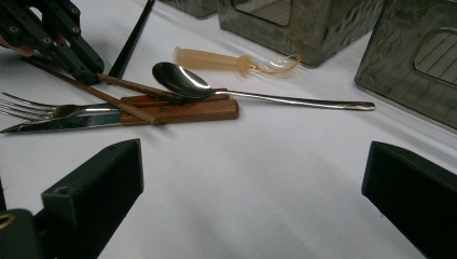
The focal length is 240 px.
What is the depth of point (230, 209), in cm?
14.2
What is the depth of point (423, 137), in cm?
16.5
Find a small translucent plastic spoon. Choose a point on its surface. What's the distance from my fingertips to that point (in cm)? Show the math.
Where the fingertips would meet: pixel (246, 143), depth ≈ 11.2 cm
Small translucent plastic spoon: pixel (191, 58), depth ≈ 23.8 cm
Forward = object depth - fingertip depth = 23.8 - 11.2 = 12.6 cm
Right of the fingertips ≈ -4.6 cm
Down from the fingertips ≈ -7.8 cm
Straight-line distance = √(forward² + right² + down²) = √(12.6² + (-4.6)² + (-7.8)²) = 15.5 cm
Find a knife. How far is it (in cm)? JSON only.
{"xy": [215, 108], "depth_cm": 19.0}
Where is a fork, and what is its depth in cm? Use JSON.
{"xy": [30, 110], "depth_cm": 21.9}
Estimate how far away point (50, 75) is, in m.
0.266
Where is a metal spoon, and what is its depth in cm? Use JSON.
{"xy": [174, 77], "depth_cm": 19.1}
